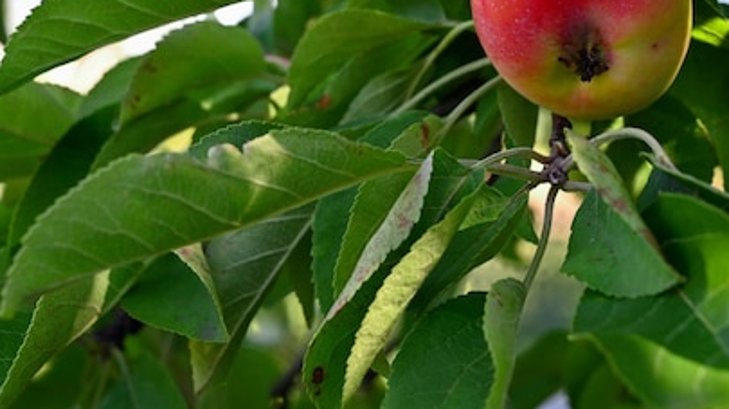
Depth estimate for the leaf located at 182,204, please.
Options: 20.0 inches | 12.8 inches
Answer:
20.0 inches
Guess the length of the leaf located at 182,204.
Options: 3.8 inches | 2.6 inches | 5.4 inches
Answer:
3.8 inches
